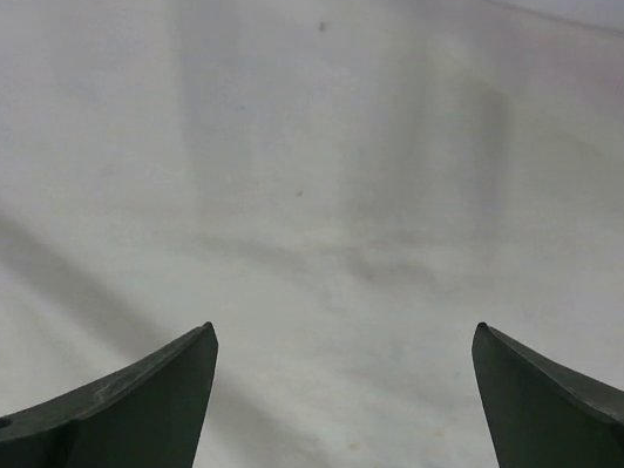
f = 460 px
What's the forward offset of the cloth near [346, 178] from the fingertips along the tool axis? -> The cloth near [346, 178]: 0.099 m.
